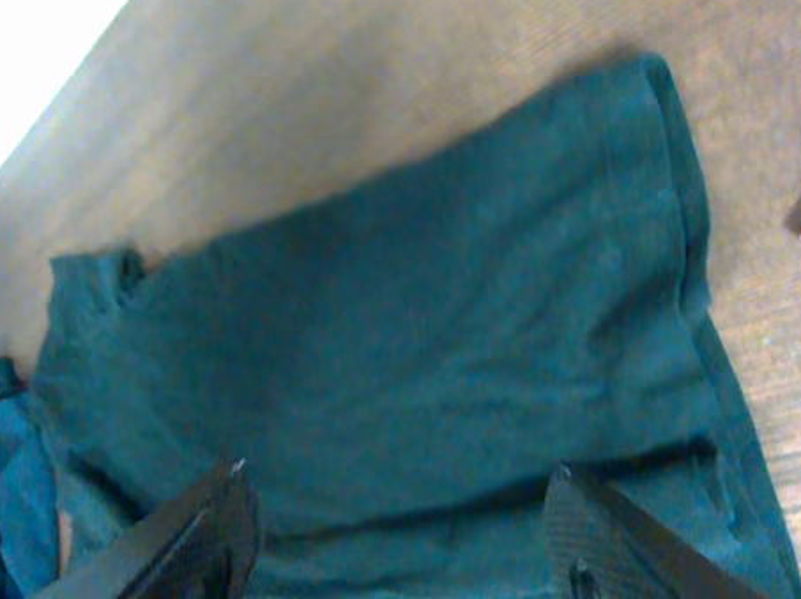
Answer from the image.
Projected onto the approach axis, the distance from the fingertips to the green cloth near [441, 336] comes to 17.2cm.
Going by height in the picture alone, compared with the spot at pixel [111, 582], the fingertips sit higher.
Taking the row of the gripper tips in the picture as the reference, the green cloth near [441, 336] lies above it.
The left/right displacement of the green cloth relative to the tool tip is 2.0cm right.
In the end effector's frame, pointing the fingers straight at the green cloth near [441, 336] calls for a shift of 2.0cm right and 7.1cm down.
